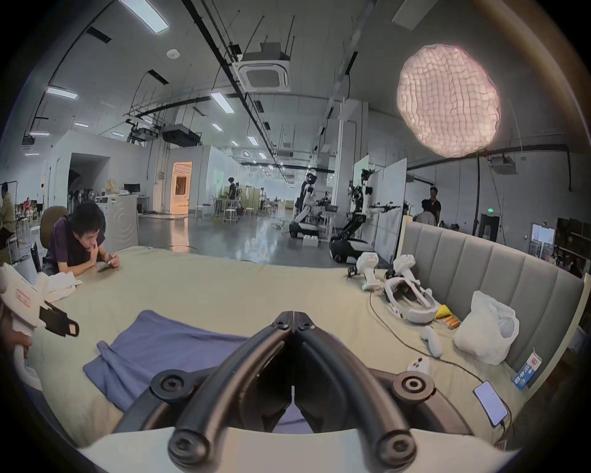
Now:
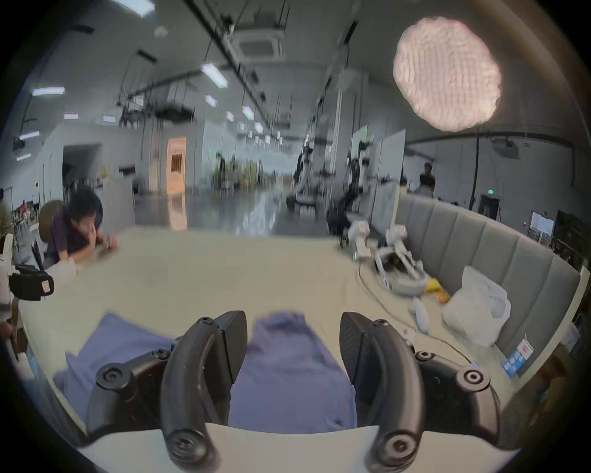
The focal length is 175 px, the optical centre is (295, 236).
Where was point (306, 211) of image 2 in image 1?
[309, 238]
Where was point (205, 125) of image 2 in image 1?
[210, 150]
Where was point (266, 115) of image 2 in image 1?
[269, 143]
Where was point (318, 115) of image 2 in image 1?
[320, 144]
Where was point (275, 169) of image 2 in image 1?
[278, 197]
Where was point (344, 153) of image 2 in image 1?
[347, 182]
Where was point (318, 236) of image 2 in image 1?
[324, 265]
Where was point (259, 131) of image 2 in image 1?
[263, 158]
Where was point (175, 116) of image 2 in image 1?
[182, 139]
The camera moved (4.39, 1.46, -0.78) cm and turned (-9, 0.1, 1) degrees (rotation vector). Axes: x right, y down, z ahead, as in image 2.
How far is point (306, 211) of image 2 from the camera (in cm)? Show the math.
Match in image 1: (309, 238)
Lens distortion: small
With the camera's turn undone = (309, 238) rotated by (9, -0.1, -1) degrees = (309, 210)
Disparity in x = 309 − 306 = 3 px, too small to triangulate
Estimated depth ≈ 356.2 cm
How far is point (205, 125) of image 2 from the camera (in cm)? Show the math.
Match in image 1: (210, 150)
Lens distortion: too large to triangulate
Estimated depth ≈ 531.7 cm
